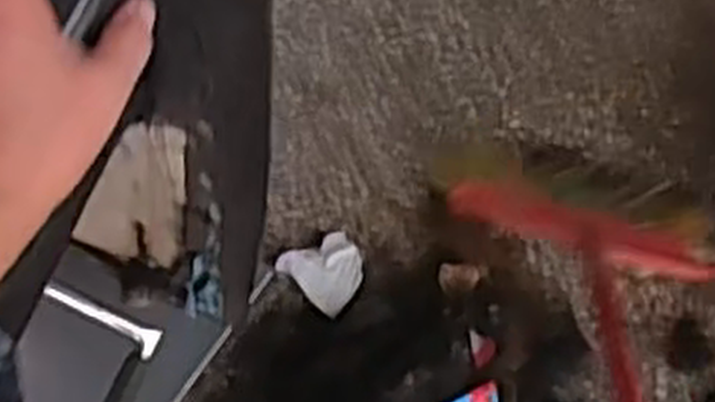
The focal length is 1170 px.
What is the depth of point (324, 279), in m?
1.153
